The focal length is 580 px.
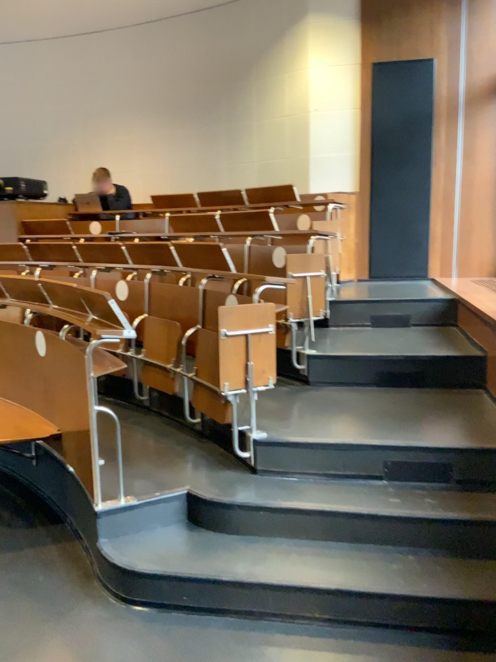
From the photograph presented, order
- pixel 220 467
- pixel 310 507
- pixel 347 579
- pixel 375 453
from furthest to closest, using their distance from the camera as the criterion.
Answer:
pixel 220 467 → pixel 375 453 → pixel 310 507 → pixel 347 579

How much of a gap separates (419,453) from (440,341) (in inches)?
59.4

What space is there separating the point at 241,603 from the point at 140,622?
0.40m

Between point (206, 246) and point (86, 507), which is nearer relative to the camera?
point (86, 507)

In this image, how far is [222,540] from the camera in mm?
2526

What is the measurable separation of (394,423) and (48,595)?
6.02 feet

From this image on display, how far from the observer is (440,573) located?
226cm

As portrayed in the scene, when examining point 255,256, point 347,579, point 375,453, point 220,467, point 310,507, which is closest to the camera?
point 347,579

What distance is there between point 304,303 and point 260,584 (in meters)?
1.72

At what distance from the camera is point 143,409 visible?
383 centimetres

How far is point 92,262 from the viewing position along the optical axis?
177 inches

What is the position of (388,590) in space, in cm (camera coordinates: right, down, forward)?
(53, 97, 217)

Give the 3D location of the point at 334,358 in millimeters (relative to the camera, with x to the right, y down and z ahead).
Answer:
(557, 174, 3731)

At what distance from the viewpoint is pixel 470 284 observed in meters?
4.29

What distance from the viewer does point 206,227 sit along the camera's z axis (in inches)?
191

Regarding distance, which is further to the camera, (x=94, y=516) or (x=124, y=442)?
(x=124, y=442)

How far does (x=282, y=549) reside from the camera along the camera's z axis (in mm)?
2444

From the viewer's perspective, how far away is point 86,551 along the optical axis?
9.03 ft

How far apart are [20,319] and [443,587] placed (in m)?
2.65

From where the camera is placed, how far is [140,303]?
3945mm

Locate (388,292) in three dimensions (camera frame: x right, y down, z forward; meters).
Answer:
(1.21, -0.33, 4.98)

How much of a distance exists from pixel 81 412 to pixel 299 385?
140cm

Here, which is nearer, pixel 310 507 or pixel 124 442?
pixel 310 507
